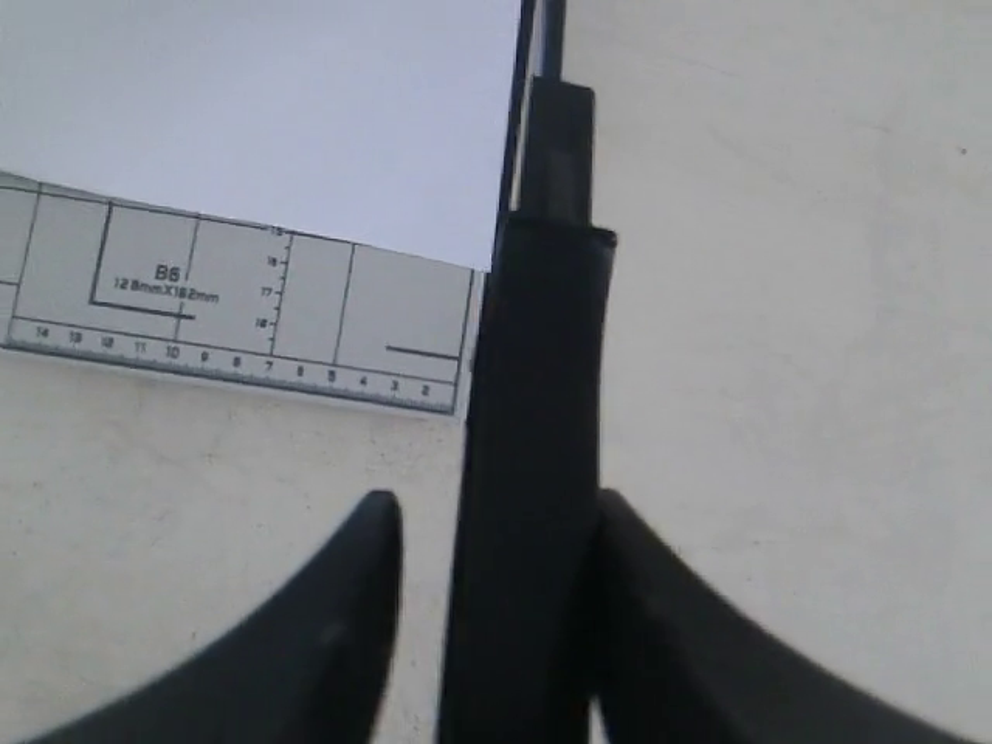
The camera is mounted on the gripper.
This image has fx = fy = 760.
<question>the paper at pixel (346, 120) less than 90 mm from the end effector fingertips
Answer yes or no.</question>
<answer>No</answer>
